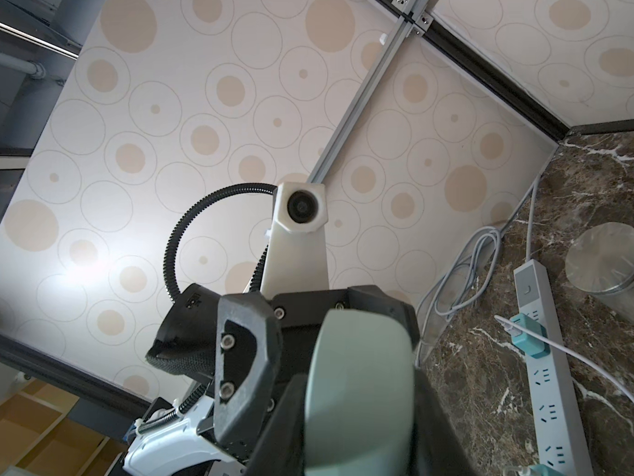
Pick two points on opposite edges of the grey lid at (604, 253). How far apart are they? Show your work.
Real size ~ 6.5 cm
Edges: (604, 223), (604, 293)
Apparent size = 293 - 223 = 70 px
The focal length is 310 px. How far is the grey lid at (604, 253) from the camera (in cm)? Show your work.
Distance = focal length * real size / apparent size = 310 * 6.5 / 70 = 28.8 cm
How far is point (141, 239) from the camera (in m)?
0.679
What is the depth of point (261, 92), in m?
0.661
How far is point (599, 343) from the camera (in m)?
0.402
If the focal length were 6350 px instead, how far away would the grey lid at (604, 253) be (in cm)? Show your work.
Distance = focal length * real size / apparent size = 6350 * 6.5 / 70 = 589.6 cm
